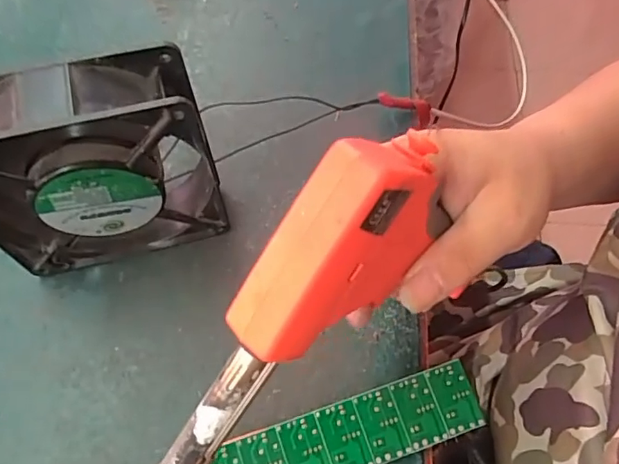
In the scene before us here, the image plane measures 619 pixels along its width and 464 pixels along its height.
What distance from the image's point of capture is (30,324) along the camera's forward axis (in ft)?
1.033

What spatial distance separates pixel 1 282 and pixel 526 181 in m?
0.301

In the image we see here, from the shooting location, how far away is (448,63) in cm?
128.3

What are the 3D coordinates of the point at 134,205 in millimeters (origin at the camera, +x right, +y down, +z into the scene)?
(-94, -13, 293)

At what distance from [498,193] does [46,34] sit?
1.262 feet

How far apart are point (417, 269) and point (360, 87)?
226mm

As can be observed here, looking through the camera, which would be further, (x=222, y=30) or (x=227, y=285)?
(x=222, y=30)

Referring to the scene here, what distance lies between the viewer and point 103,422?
0.284 meters

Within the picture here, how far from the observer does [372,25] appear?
0.433 m

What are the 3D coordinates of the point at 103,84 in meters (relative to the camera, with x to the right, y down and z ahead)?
(-0.093, -0.066, 0.252)

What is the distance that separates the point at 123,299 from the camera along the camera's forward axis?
0.323m

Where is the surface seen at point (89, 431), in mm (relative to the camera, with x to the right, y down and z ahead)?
(-117, 107, 282)

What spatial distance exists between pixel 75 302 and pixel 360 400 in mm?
180

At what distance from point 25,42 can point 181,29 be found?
120 millimetres

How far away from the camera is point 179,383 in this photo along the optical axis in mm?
294

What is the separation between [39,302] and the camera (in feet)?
1.057

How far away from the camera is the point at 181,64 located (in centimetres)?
26.5

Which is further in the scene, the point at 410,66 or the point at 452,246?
the point at 410,66

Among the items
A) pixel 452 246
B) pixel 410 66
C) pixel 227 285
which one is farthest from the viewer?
pixel 410 66

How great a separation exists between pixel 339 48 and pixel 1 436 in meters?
0.344

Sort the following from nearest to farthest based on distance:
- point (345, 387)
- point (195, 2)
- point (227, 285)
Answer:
1. point (345, 387)
2. point (227, 285)
3. point (195, 2)

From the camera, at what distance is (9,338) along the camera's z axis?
0.311m

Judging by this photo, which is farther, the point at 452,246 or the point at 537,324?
the point at 537,324
